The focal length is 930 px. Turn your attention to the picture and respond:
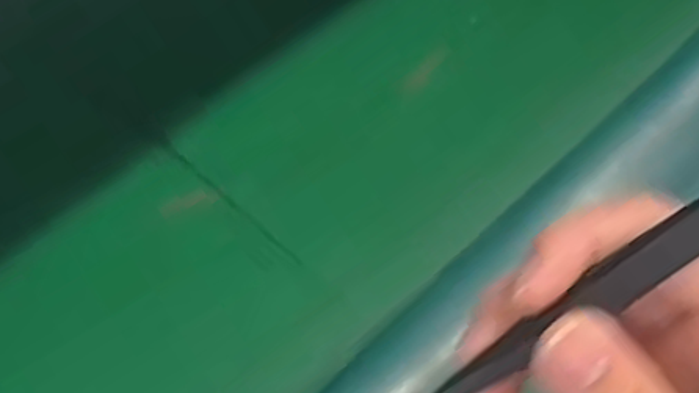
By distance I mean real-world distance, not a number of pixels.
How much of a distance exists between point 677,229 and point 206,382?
0.231 m

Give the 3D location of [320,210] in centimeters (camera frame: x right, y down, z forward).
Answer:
(-1.3, 0.6, 41.1)

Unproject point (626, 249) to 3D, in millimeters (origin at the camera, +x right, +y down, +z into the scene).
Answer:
(70, 14, 239)

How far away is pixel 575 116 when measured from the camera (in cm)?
42.5

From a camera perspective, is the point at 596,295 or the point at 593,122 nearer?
the point at 596,295

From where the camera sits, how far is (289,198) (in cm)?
41.2

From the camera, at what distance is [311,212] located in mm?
410

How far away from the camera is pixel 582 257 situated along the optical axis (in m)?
0.238

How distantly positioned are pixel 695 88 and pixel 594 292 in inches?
8.77

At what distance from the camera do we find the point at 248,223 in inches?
15.85

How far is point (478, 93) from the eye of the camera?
1.436 feet

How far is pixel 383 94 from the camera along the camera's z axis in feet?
1.458

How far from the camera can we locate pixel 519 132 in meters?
0.425

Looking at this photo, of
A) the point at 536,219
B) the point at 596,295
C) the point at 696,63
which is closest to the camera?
the point at 596,295

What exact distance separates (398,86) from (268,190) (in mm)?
84

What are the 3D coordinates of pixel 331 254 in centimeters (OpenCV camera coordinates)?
(-0.8, 2.5, 40.1)

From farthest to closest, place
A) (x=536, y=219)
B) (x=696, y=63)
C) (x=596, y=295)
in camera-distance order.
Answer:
(x=696, y=63) > (x=536, y=219) > (x=596, y=295)

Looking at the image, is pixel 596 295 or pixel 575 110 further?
pixel 575 110

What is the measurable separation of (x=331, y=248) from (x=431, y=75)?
0.104 meters

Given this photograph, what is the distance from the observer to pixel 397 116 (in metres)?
0.437

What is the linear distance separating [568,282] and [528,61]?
22.2 centimetres

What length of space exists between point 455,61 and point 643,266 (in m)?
0.228
